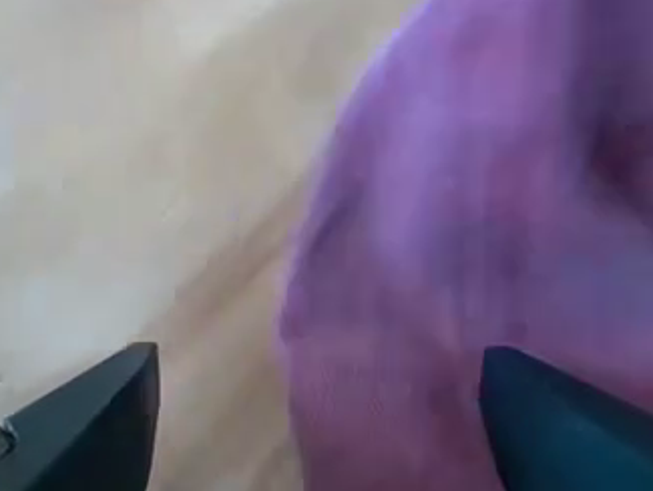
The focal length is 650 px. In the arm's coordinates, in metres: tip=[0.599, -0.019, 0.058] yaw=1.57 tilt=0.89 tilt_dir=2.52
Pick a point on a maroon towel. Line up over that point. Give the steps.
Maroon towel: at (617, 190)
Going straight down, the gripper lands at: (234, 402)
Offset right in the picture ≈ 0.055 m
Offset up in the picture ≈ 0.041 m
Picture right, in the arm's axes = (cos(yaw), sin(yaw)) = (cos(1.57), sin(1.57)) = (0.001, 1.000)
Picture up, in the arm's axes = (-sin(yaw), cos(yaw)) = (-1.000, 0.001)
Move = offset right × picture right + offset up × picture up = 0.055 × (0.001, 1.000) + 0.041 × (-1.000, 0.001) = (-0.041, 0.055) m
Goal = tip + move = (0.599, -0.019) + (-0.041, 0.055) = (0.558, 0.036) m
Distance to move = √((-0.041)² + 0.055²) = 0.069 m
Already lined up (within 0.02 m)? 0.069 ≥ 0.02, so no
